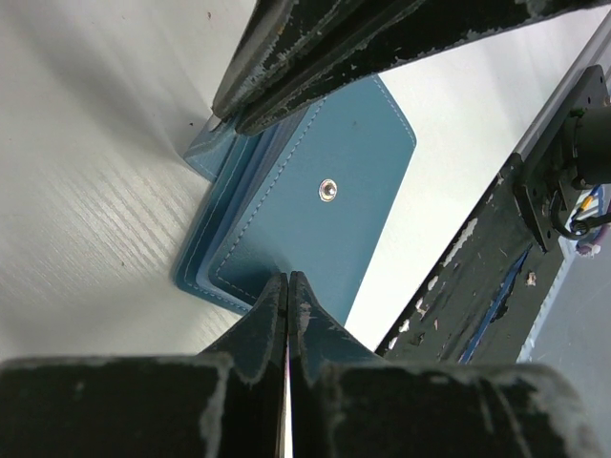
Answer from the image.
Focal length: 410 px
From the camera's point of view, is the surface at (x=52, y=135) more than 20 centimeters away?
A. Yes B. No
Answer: B
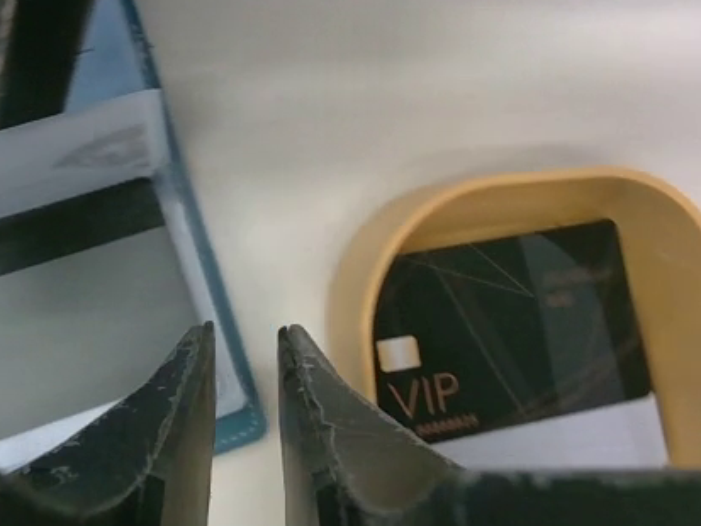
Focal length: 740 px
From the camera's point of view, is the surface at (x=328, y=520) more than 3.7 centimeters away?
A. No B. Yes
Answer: B
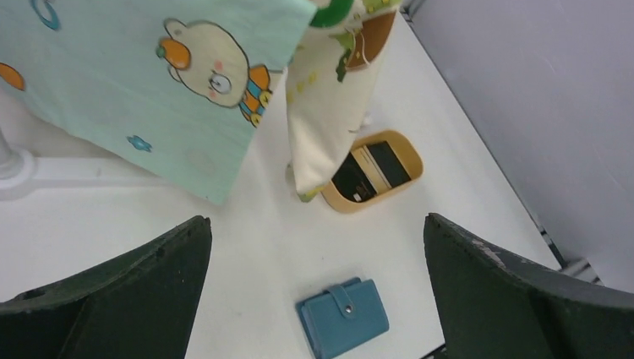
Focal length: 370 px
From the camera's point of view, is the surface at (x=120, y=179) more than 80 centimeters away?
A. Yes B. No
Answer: B
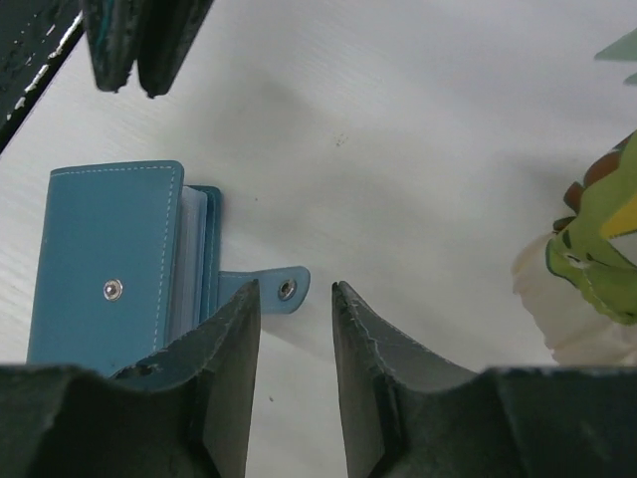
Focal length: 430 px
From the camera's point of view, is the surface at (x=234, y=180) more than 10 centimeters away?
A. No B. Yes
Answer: B
